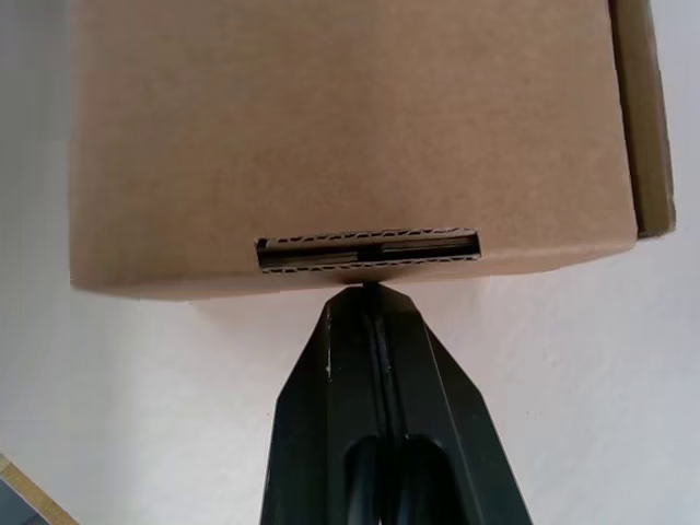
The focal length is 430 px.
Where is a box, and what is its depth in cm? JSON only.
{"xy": [268, 144], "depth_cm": 6.2}
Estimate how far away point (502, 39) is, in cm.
6.7
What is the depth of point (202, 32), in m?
0.06
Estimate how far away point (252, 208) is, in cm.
6.1
